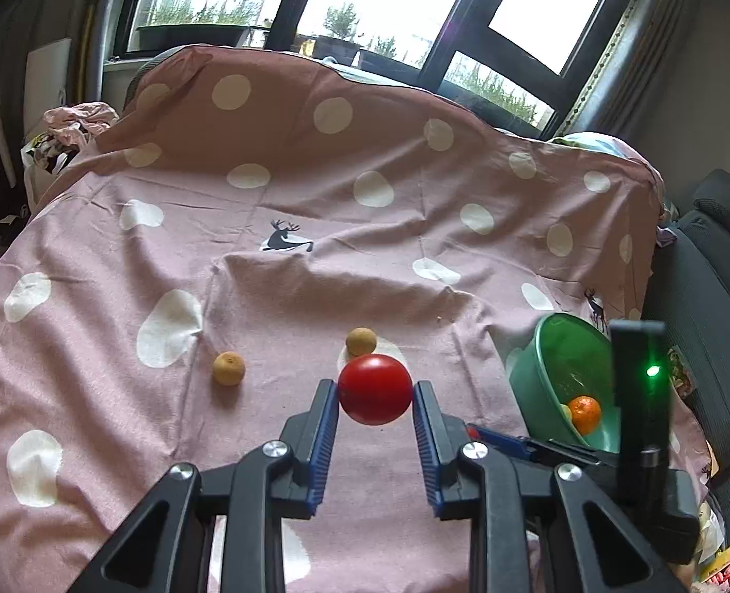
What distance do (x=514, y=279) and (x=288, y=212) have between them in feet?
1.213

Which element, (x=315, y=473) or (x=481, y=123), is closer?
(x=315, y=473)

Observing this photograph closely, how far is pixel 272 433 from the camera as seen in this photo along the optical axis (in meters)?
0.211

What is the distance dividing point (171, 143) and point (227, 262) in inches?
13.00

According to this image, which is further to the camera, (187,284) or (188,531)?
(187,284)

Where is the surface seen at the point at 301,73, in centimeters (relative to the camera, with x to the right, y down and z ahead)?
(-11.4, -38.8, 44.3)

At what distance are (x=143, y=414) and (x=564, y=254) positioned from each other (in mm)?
695

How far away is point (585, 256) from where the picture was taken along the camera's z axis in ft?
1.778

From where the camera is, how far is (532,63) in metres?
0.930

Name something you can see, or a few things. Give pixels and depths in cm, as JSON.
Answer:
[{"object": "pink spotted cloth", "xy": [326, 261], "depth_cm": 32.4}, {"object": "larger tomato", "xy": [375, 396], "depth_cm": 10.8}]

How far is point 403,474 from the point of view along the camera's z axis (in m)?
0.215

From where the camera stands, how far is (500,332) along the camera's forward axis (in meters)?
0.330

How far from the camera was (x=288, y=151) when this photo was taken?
18.93 inches

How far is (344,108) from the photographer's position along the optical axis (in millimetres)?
485

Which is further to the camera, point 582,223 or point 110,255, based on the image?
point 582,223

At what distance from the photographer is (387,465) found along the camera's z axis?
21.8 centimetres

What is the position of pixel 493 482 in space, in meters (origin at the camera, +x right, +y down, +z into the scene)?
(0.030, 0.044, 0.061)

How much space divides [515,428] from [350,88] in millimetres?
562
